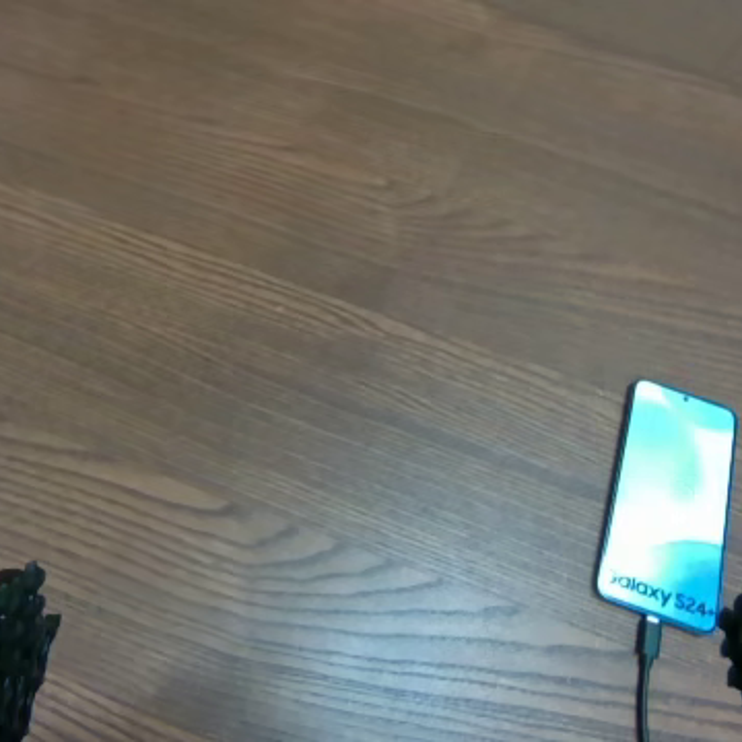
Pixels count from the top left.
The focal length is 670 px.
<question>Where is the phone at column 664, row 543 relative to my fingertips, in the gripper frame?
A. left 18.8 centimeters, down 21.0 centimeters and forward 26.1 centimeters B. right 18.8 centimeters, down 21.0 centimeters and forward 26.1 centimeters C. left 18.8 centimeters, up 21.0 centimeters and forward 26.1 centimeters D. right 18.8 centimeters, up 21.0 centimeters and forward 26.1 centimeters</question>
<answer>B</answer>
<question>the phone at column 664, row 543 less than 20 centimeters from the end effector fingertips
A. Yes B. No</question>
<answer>B</answer>
